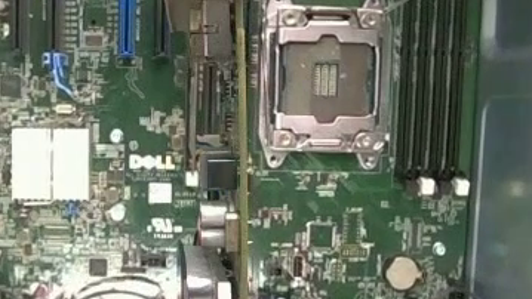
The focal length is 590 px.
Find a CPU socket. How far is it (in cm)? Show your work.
Location: (323, 55)
Opposite edges: (323, 152), (326, 8)
Apparent size = √((326 - 323)² + (152 - 8)²) = 144 px
Real size ≈ 8.3 cm
Depth = focal length × real size / apparent size = 590 × 8.3 / 144 = 34.0 cm
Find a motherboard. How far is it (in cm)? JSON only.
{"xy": [97, 159], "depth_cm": 34.0}
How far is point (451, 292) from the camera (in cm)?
34.7
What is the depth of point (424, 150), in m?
0.342
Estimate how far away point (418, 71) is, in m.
0.339
